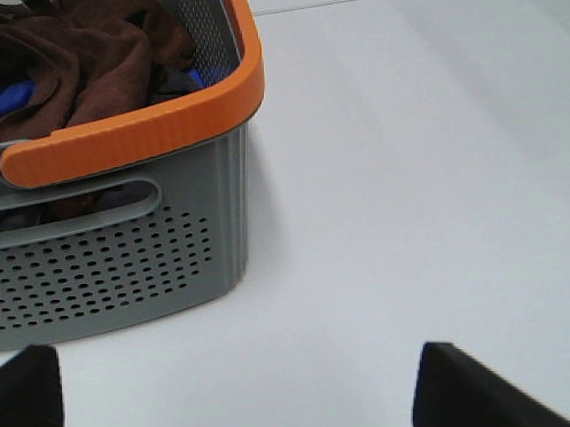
Prompt: How far should the fingers shift up or down, in the wrist frame, to be in line with the orange-rimmed basket at (131, 128)?
A) 2.5cm up
B) 2.5cm down
Response: A)

Prompt: In this picture, the orange-rimmed basket at (131, 128) is left of the gripper or right?
A) right
B) left
Response: B)

Prompt: What's the approach-axis offset to the orange-rimmed basket at (131, 128) from the fingertips?
A) 10.2cm
B) 16.9cm
Response: B)

